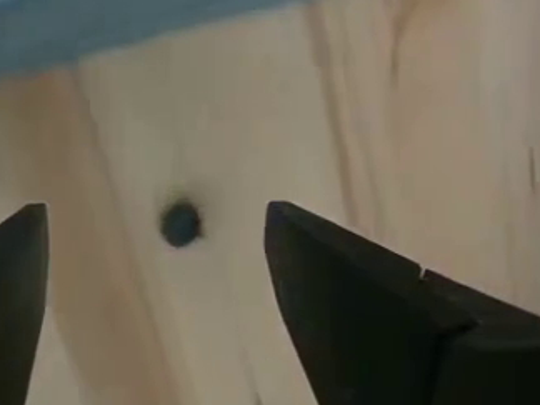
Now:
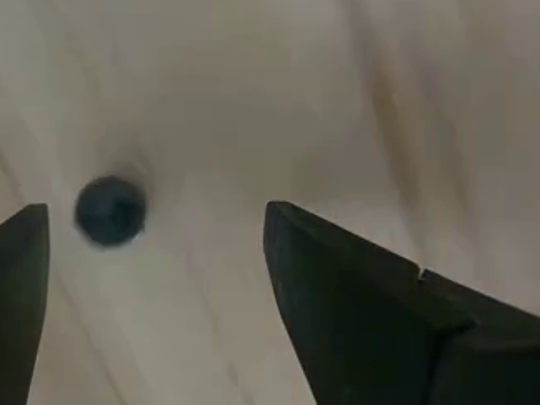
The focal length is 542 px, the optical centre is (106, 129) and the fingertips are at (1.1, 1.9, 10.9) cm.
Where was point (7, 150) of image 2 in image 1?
[116, 176]
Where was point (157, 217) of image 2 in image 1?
[212, 224]
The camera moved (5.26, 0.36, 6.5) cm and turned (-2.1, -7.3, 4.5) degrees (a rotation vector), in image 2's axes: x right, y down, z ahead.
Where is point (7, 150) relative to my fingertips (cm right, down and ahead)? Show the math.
Match in image 1: (116, 176)
Lens distortion: small
Without the rotation = (116, 176) rotated by (2.1, 7.3, -4.5) degrees = (188, 153)
Parallax in x = 188 - 7 = 181 px
Pixels from centre = 188 - 106 = 82 px
Depth = (focal length × move right - pixels from centre × move ahead) / parallax = (542 × 5.26 - 82 × 6.5) / 181 = (2850.92 - 533) / 181 = 2317.92 / 181 = 12.8 cm
Right of the camera = (x - centre x) × depth / focal length = (7 - 106) × 12.8 / 542 = -2.3 cm
Down from the camera = (y - centre y) × depth / focal length = (150 - 129) × 12.8 / 542 = 0.5 cm
From the fingertips = (right, down, depth) - fingertips = (-2.3, 0.5, 12.8) - (1.1, 1.9, 10.9) = (-3.4, -1.4, 1.9) cm
Between the fingers? no
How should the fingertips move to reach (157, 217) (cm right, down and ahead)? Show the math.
Match in image 1: (212, 224)
Lens distortion: small
Without the rotation = (212, 224) rotated by (2.1, 7.3, -4.5) degrees = (292, 195)
Parallax in x = 292 - 157 = 135 px
Pixels from centre = 292 - 106 = 186 px
Depth = (focal length × move right - pixels from centre × move ahead) / parallax = (542 × 5.26 - 186 × 6.5) / 135 = (2850.92 - 1209) / 135 = 1641.92 / 135 = 12.2 cm
Right of the camera = (x - centre x) × depth / focal length = (157 - 106) × 12.2 / 542 = 1.1 cm
Down from the camera = (y - centre y) × depth / focal length = (217 - 129) × 12.2 / 542 = 2.0 cm
From the fingertips = (right, down, depth) - fingertips = (1.1, 2.0, 12.2) - (1.1, 1.9, 10.9) = (0.0, 0.1, 1.3) cm
Between the fingers? maybe
